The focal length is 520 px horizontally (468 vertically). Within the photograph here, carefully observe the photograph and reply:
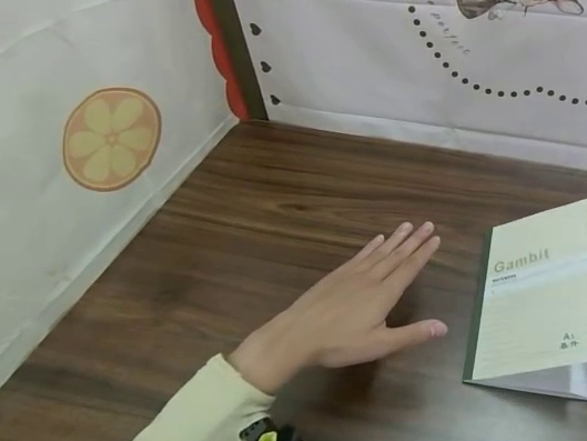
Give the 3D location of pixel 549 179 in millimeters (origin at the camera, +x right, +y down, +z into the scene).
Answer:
(347, -58, 670)

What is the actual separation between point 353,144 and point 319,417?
424mm

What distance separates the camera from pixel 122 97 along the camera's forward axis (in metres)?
0.665

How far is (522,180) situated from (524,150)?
5.1 centimetres

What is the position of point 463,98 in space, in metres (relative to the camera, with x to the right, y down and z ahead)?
(0.221, -0.182, 0.675)

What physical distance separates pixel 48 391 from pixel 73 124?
0.287m

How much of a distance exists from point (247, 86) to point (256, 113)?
0.186 ft

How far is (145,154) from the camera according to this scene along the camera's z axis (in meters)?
0.721

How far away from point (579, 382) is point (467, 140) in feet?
1.298

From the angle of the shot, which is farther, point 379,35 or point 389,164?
point 389,164

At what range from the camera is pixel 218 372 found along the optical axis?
44.6 centimetres

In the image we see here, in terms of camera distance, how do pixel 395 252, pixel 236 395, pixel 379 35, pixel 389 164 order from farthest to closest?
pixel 389 164 → pixel 379 35 → pixel 395 252 → pixel 236 395

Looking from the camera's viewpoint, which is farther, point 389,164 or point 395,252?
point 389,164

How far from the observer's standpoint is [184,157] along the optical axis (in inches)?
31.14

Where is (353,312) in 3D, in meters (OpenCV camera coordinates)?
(0.051, 0.086, 0.460)

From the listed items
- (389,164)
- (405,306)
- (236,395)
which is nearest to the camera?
(236,395)

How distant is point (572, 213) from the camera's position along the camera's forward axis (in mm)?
516

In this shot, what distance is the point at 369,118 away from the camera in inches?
30.40

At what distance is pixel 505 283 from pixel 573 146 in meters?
0.268

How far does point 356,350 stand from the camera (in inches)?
17.59

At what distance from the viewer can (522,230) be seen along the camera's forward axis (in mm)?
568

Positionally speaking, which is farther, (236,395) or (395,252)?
(395,252)

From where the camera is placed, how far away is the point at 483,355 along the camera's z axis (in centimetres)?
51.2
